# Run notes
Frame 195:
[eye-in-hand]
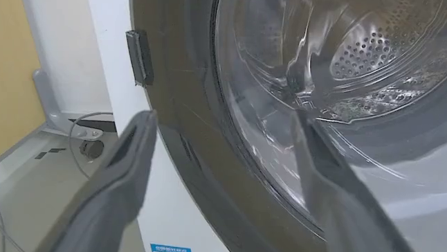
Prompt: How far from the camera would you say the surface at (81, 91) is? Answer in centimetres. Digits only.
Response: 108

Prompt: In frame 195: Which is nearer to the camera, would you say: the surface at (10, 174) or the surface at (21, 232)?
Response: surface at (21, 232)

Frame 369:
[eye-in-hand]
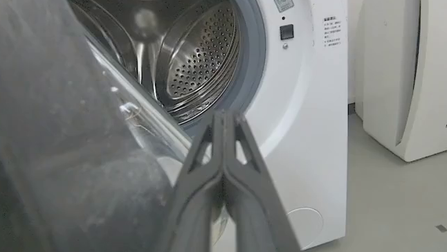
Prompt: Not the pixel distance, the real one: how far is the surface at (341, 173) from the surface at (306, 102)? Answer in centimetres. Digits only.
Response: 18

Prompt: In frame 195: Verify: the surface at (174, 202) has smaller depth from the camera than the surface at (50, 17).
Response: Yes.

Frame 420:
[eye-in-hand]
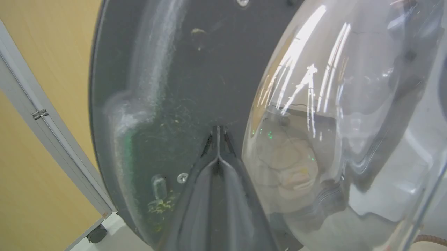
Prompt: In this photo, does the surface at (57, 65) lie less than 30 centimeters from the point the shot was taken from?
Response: No.

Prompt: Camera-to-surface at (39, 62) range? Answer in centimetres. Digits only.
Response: 37

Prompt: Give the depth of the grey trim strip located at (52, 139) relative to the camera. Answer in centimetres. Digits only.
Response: 43

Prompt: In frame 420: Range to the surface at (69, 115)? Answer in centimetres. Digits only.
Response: 44

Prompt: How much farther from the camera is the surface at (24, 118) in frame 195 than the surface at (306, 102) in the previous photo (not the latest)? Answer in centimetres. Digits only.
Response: 44

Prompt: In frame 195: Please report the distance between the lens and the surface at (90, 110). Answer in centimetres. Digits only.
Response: 111

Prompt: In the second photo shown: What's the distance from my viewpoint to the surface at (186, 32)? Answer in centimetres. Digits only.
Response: 84

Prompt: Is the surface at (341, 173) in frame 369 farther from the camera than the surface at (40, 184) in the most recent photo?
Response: Yes.

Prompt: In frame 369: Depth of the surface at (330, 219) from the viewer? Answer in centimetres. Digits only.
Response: 69

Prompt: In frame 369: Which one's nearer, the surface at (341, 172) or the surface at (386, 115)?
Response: surface at (341, 172)

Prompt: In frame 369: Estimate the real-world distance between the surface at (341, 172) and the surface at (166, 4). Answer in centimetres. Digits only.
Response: 55

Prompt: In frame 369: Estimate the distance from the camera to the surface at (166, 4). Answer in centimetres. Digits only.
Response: 81

